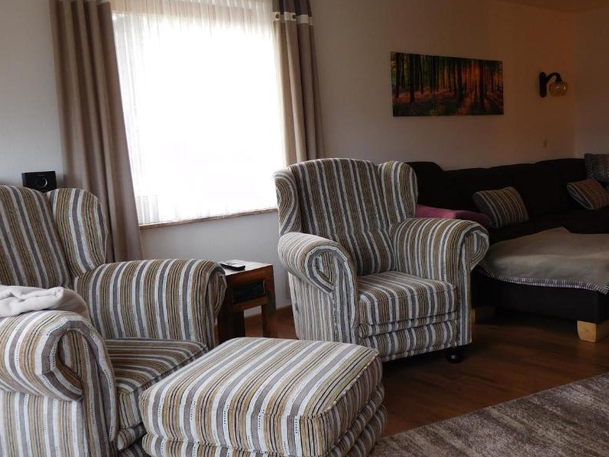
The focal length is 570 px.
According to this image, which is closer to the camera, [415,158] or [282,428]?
[282,428]

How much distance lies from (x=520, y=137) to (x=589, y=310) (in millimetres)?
3148

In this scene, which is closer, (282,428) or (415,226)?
(282,428)

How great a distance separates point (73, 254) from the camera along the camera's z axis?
223cm

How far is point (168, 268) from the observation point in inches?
82.0

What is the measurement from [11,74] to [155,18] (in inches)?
34.7

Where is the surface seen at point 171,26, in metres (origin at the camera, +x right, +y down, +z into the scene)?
(-0.78, -1.18, 3.33)

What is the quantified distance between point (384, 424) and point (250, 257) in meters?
2.20

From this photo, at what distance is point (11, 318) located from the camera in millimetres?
1498

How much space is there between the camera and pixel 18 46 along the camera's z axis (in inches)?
111

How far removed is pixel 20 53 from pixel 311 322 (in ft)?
6.44

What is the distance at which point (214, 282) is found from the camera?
2089mm

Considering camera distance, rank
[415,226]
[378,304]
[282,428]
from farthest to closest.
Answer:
[415,226] → [378,304] → [282,428]

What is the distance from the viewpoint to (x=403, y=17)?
455 centimetres

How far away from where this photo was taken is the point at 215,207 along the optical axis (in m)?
3.59

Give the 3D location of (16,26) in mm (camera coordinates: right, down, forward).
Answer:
(-1431, -1001, 2805)

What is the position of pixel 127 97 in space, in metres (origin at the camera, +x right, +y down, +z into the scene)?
(-1.00, -0.74, 3.19)

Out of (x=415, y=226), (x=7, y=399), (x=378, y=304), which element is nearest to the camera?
(x=7, y=399)

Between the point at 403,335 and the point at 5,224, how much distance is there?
66.3 inches

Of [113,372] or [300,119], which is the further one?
[300,119]

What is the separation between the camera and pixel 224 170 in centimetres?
360

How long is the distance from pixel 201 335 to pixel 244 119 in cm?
197

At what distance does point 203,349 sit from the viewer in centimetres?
198
